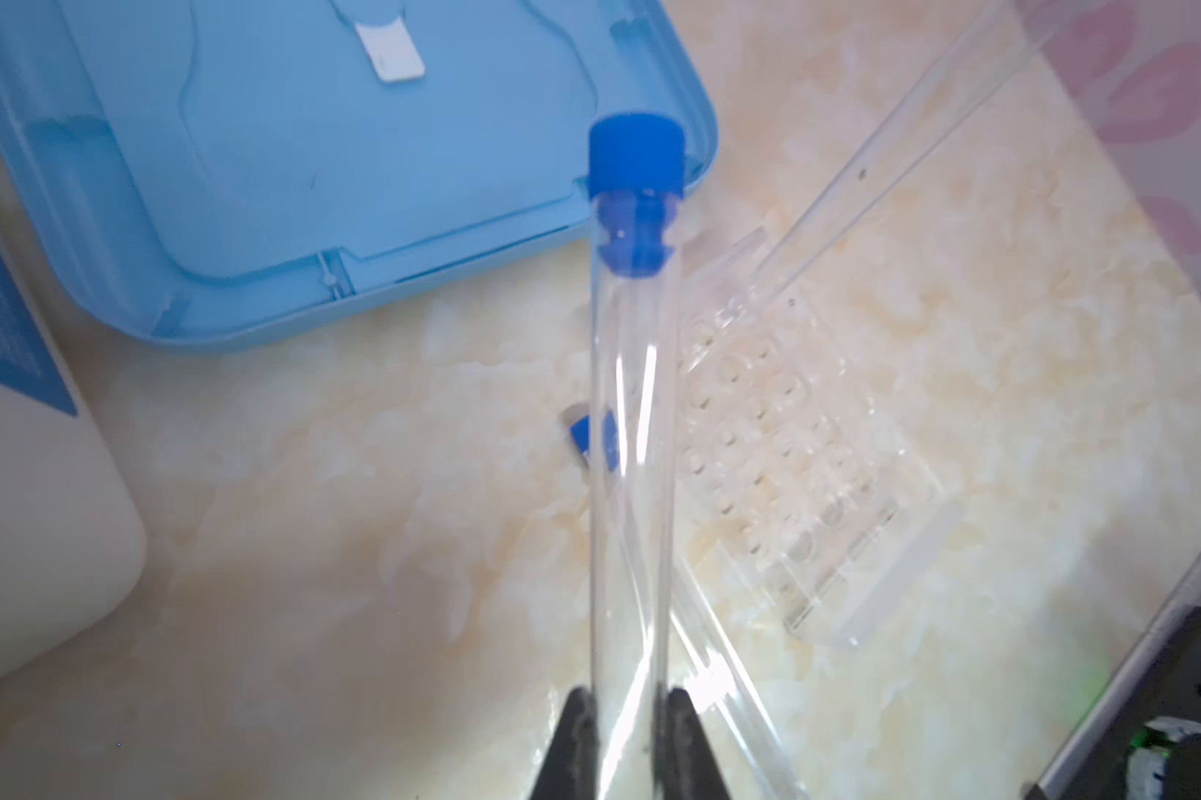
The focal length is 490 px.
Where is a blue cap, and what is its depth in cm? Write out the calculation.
Pixel: (636, 141)
Edges: (589, 155), (684, 155)
Size in the image = 684 - 589 = 95 px
True size ≈ 1.4 cm
Distance = focal length · true size / size in the image = 490 · 1.4 / 95 = 7.2 cm
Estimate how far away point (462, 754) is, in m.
0.160
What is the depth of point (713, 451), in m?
0.207
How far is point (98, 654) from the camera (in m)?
0.141
